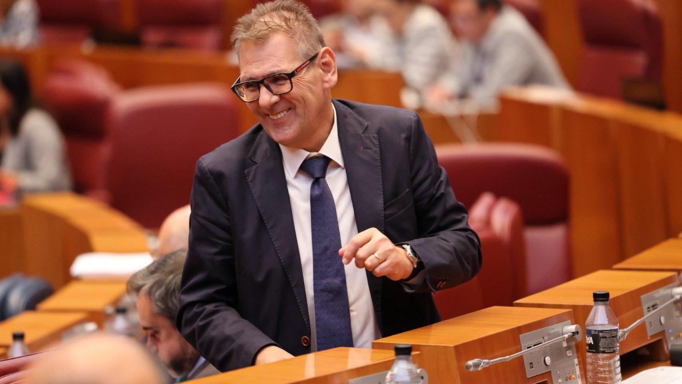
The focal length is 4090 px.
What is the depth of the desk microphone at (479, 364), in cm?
773.1
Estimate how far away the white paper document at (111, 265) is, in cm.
920.9
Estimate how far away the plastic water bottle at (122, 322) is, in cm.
880.0
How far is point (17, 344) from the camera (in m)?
8.44
